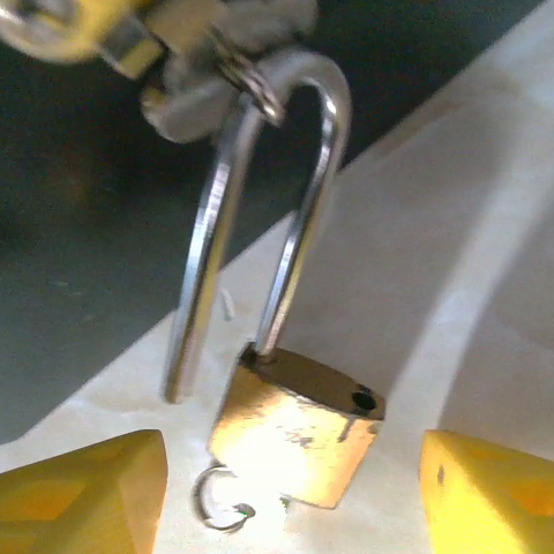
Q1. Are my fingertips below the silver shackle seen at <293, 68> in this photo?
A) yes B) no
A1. A)

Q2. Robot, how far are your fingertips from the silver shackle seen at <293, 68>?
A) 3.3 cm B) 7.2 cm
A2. B)

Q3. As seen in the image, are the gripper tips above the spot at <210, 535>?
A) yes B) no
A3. A)

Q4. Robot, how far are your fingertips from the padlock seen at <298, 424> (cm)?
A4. 0.8 cm

